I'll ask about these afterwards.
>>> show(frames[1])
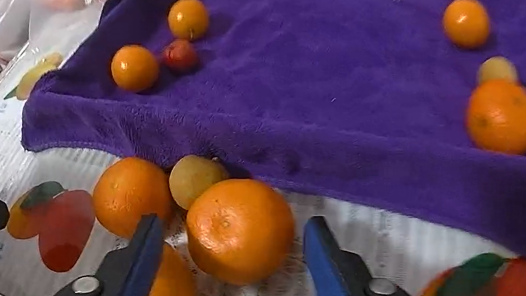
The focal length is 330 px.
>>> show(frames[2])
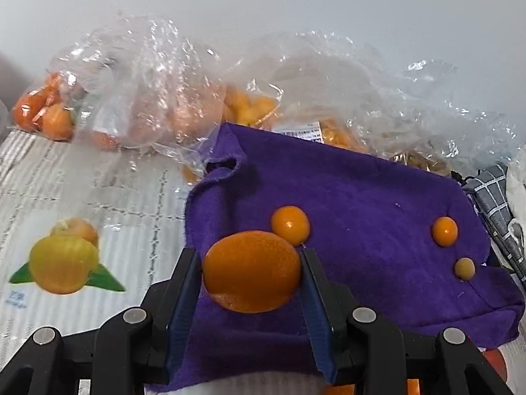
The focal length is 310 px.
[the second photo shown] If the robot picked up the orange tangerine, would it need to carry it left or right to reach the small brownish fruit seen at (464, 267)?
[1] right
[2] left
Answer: [1] right
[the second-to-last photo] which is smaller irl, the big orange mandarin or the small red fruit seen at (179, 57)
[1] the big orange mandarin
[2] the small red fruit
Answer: [2] the small red fruit
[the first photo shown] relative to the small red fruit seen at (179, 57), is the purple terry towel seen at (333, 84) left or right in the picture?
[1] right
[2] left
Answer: [1] right
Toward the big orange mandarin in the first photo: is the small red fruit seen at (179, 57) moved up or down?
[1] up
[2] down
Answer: [2] down
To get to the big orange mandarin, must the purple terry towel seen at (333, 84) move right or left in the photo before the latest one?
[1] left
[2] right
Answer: [1] left
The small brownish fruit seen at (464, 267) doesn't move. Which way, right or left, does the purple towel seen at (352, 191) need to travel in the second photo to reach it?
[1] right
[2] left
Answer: [1] right
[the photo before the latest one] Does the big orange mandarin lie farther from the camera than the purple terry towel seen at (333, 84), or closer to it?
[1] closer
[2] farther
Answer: [1] closer
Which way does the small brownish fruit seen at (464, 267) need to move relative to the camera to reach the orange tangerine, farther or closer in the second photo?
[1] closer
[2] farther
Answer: [1] closer
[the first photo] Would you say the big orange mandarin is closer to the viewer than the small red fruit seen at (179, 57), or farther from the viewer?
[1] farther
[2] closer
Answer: [2] closer
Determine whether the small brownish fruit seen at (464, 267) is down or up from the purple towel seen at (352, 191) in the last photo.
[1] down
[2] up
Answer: [1] down
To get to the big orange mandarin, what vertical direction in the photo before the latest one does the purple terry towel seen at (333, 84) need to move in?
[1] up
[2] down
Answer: [2] down
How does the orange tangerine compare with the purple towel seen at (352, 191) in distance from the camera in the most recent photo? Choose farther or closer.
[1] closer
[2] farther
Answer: [1] closer
